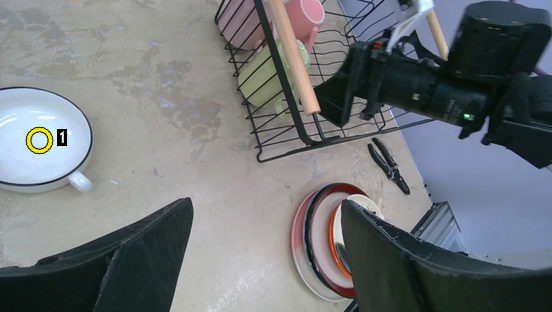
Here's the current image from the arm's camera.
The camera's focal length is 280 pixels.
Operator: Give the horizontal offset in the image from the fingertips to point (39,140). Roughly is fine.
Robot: 268mm to the left
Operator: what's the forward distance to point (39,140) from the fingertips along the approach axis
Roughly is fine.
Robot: 146mm
